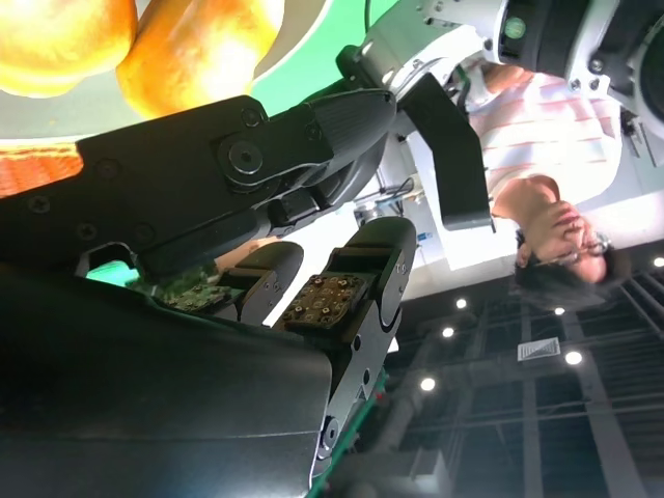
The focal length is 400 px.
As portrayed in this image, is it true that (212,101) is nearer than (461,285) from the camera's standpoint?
Yes

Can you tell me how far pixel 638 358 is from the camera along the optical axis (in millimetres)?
2676

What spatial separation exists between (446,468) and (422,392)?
0.761m

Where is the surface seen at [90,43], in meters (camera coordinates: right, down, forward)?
(-0.080, -0.066, 0.128)

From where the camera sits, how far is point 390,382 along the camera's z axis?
3619 millimetres

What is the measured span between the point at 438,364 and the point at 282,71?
3.520 metres

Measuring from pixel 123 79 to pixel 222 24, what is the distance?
0.149 ft

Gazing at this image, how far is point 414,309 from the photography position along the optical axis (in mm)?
4399

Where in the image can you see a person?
(550, 176)

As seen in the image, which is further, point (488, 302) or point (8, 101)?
point (488, 302)

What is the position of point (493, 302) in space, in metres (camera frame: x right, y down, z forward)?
(1.637, 0.582, 4.278)

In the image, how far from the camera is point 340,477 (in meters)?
2.721

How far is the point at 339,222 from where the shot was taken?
6.210 ft

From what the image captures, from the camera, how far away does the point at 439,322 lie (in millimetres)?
4290

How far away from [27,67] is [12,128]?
87 mm

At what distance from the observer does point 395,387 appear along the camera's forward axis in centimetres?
351.4

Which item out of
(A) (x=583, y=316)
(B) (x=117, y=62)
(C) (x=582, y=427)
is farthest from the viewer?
(A) (x=583, y=316)

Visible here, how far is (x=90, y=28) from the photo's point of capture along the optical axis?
0.125 meters
